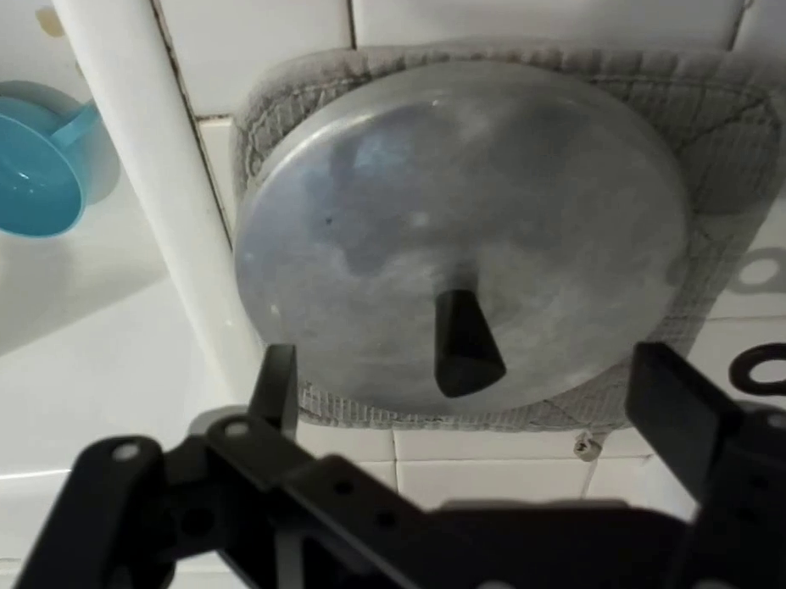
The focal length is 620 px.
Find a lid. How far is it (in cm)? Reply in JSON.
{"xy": [461, 247], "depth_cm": 19.5}
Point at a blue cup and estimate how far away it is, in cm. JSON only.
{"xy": [9, 153], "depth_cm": 42.0}
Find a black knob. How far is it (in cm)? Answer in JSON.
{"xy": [469, 365], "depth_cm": 18.6}
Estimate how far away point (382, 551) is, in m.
0.079
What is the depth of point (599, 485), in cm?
36.2
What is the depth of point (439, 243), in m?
0.195
